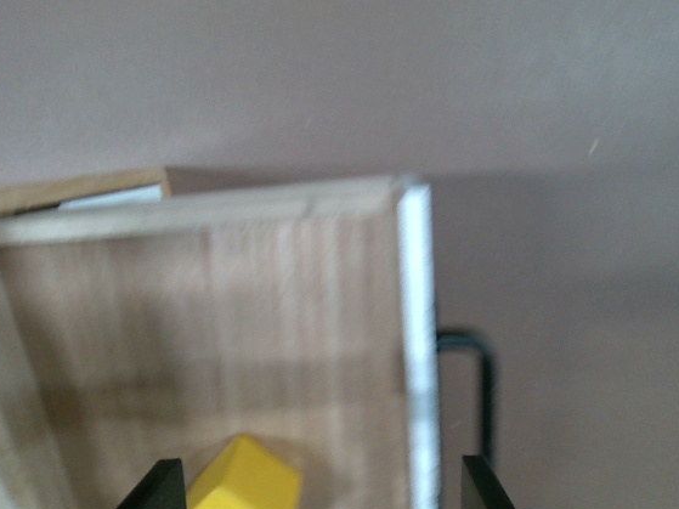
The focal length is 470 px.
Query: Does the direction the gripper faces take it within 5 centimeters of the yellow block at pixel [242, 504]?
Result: no
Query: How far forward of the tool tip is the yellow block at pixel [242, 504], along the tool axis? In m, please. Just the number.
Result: 0.071
